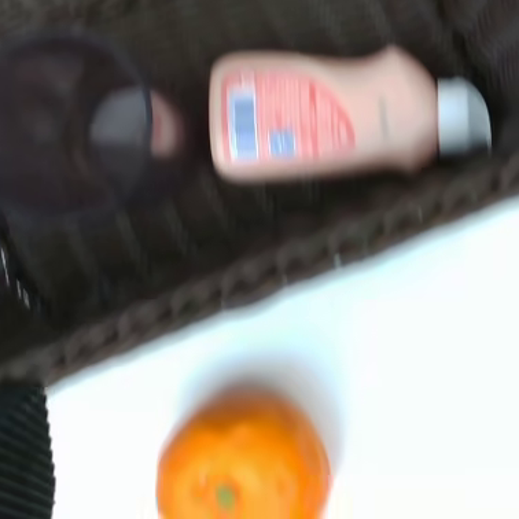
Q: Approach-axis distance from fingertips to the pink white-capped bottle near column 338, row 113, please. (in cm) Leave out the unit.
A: 22.3
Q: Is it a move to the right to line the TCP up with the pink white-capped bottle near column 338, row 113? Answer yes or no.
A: yes
